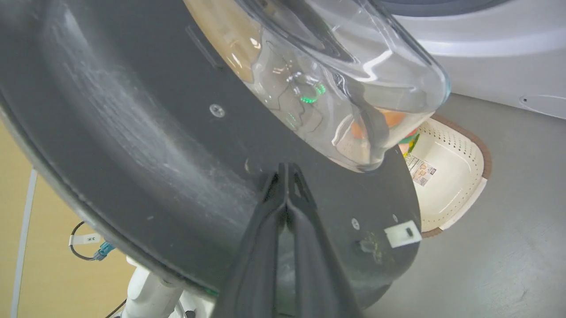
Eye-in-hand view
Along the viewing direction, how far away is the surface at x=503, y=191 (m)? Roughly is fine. 0.44
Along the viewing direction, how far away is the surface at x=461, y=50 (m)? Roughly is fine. 0.32
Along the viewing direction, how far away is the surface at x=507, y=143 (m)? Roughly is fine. 0.45
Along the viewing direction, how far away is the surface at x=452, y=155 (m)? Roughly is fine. 0.48
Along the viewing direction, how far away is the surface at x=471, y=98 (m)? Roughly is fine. 0.49
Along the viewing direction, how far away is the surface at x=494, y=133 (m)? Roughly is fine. 0.46
